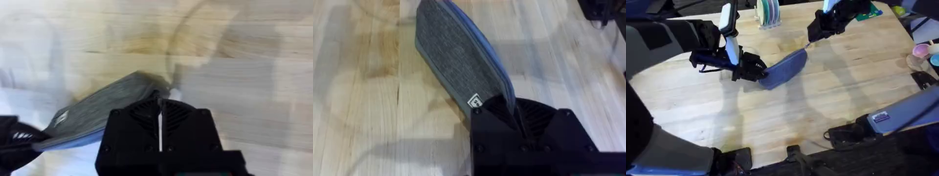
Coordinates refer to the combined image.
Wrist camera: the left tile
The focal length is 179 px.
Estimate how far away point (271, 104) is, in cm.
26.7
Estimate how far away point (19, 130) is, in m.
0.271
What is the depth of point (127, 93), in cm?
27.1
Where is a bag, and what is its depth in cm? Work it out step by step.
Pixel: (98, 112)
Edge pixels: (34, 148), (165, 80)
Span in the image = √((165 - 34)² + (148 - 80)²) = 148 px
Real span ≈ 23.8 cm
Distance = focal length · real span / span in the image = 179 · 23.8 / 148 = 28.8 cm
